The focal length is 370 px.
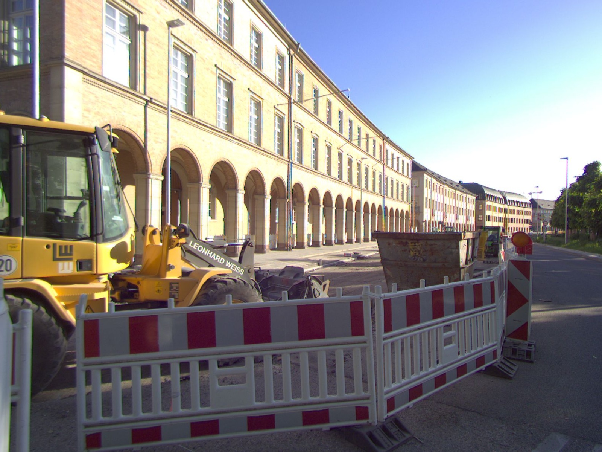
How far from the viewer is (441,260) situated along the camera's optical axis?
25.0ft

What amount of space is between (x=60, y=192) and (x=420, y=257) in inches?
253

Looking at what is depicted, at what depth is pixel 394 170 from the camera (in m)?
56.6

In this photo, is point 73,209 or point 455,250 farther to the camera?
point 455,250

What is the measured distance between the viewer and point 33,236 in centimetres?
384

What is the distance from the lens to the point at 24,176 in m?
3.91

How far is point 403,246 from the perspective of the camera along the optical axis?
785cm

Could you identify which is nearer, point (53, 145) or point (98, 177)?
point (98, 177)

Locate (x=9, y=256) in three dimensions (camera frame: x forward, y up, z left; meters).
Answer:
(3.71, -0.29, 2.85)

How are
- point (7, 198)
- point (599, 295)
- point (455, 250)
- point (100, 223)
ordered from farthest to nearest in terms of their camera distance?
1. point (599, 295)
2. point (455, 250)
3. point (100, 223)
4. point (7, 198)

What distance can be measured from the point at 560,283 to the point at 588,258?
1173cm

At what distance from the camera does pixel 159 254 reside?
4.60 meters

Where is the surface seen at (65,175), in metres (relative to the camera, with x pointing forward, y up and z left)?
(4.27, 0.55, 2.66)

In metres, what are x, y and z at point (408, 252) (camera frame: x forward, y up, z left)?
(7.87, -0.54, -2.31)

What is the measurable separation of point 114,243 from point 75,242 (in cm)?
40

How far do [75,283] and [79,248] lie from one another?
0.42 meters

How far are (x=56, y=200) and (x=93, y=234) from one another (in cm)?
47

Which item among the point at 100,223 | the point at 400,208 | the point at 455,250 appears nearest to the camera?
the point at 100,223

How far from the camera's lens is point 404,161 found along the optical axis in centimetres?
6257

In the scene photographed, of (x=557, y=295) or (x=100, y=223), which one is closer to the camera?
(x=100, y=223)

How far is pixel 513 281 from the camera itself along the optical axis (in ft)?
15.9

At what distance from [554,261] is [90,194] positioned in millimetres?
20170

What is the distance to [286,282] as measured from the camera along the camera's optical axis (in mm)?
6167
